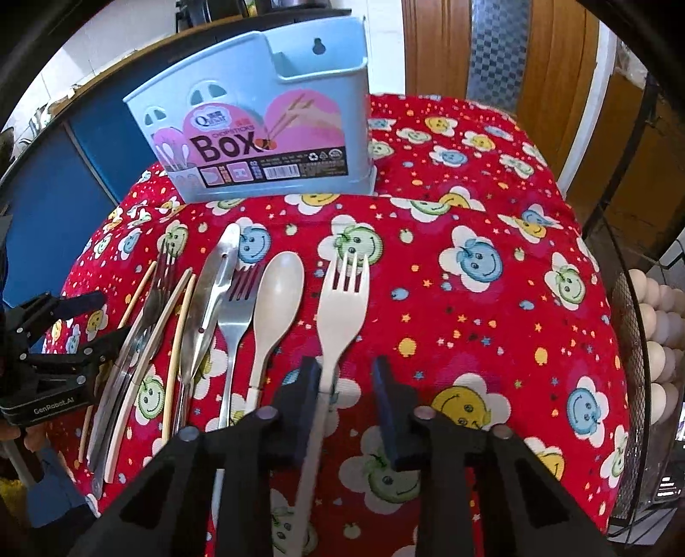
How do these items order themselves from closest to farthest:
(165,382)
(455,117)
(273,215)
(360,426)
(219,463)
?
(219,463)
(360,426)
(165,382)
(273,215)
(455,117)

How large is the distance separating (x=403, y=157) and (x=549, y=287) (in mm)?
175

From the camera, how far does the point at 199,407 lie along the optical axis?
4.78 inches

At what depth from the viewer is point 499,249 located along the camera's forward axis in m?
0.139

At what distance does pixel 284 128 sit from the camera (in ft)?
0.455

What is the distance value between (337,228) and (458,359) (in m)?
0.105

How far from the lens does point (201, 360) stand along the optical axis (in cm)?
13.2

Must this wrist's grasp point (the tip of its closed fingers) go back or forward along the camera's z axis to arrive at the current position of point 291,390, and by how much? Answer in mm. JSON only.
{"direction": "back", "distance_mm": 38}

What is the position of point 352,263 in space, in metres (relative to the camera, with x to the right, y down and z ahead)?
(0.006, -0.020, 0.152)

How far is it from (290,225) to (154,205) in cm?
23.0

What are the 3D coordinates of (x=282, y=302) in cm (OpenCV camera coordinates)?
(-3.3, 0.3, 14.1)

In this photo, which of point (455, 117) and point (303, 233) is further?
point (455, 117)

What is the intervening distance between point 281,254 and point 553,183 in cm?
27.5

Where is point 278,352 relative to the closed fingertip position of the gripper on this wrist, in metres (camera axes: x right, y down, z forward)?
(-0.035, -0.008, 0.003)

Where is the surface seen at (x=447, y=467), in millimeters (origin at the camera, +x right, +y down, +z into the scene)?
(27, 44, 55)

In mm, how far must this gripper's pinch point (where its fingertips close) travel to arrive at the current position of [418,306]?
50

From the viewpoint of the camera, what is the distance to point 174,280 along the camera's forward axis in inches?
6.48

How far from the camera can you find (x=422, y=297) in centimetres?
13.7

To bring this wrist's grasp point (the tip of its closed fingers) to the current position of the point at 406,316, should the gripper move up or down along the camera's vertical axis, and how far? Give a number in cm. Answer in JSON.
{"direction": "up", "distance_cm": 2.7}

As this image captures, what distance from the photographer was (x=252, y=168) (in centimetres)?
16.9

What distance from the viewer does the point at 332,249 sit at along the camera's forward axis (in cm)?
15.8

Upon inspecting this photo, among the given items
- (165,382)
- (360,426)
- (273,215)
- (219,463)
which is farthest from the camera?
(273,215)

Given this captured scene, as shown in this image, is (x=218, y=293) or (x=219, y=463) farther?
(x=218, y=293)

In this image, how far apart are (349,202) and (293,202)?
4.0cm

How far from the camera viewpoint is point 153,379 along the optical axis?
13.1 centimetres

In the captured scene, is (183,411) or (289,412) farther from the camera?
(183,411)

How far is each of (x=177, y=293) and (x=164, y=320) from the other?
20 mm
